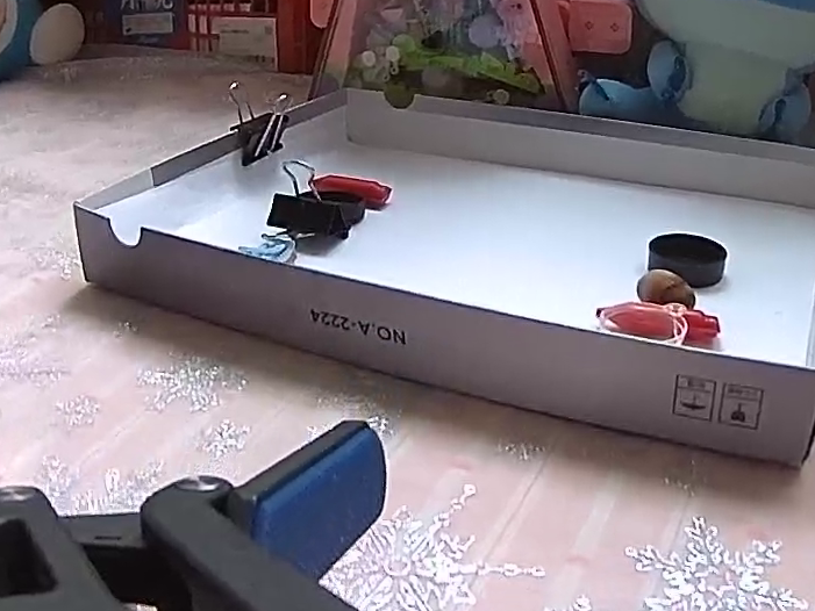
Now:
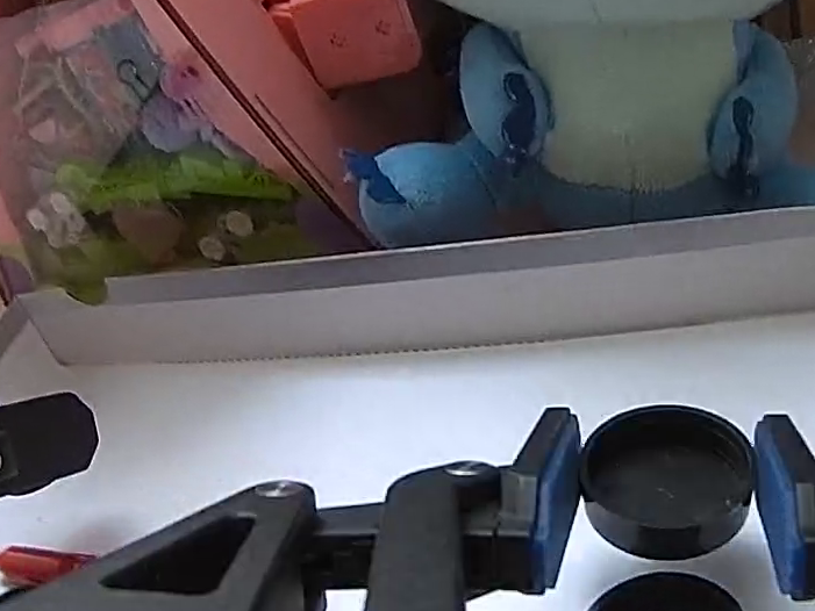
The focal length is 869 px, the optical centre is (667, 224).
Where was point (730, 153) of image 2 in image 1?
[769, 123]
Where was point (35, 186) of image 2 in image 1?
[369, 42]
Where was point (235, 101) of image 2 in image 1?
[533, 30]
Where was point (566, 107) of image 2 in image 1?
[699, 81]
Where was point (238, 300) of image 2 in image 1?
[497, 124]
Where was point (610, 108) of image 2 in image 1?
[720, 88]
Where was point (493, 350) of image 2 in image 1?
[626, 183]
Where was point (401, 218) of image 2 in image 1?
[602, 109]
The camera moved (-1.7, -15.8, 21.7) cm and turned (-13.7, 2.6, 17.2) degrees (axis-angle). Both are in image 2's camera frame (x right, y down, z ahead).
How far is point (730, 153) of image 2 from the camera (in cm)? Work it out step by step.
Same point in image 1: (769, 123)
Lens distortion: small
Without the rotation = (769, 123) rotated by (13.7, -2.6, -17.2) degrees = (666, -116)
Parallax in y = -116 - 153 = -269 px
Pixels from centre = -116 - 224 = -340 px
Depth = (focal length × move down - pixels from centre × move ahead) / parallax = (869 × (-15.8) - (-340) × 21.7) / (-269) = (-13730.2 - (-7378)) / (-269) = -6352.2 / (-269) = 23.6 cm
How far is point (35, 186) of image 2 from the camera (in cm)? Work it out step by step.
Same point in image 1: (369, 42)
Lens distortion: too large to triangulate
Estimated depth ≈ 26.3 cm
